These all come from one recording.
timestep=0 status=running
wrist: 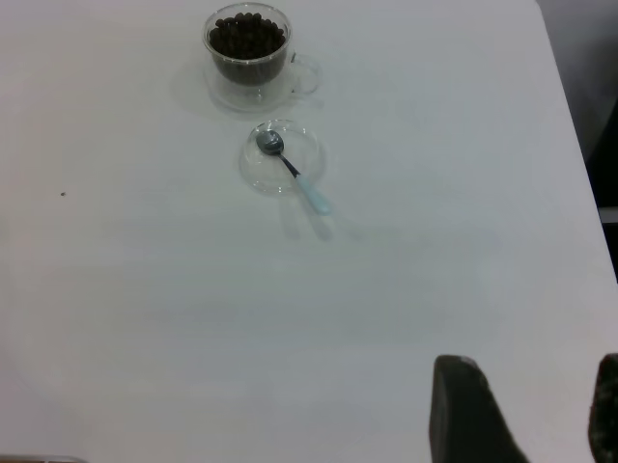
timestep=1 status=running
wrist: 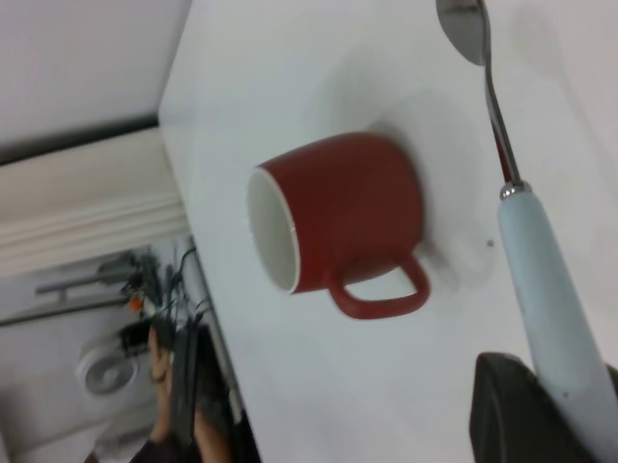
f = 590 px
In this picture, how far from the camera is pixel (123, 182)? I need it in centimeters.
91 centimetres.
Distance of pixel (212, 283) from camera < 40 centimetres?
No.
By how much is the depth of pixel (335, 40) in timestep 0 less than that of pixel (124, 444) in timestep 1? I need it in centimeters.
219 centimetres.
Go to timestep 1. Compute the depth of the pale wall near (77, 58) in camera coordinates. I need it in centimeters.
70 centimetres.
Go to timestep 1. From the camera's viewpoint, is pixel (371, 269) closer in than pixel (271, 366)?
Yes.
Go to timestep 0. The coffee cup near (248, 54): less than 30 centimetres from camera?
No.
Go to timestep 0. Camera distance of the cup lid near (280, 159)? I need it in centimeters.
59 centimetres.
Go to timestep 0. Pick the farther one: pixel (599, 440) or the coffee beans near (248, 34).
The coffee beans near (248, 34).
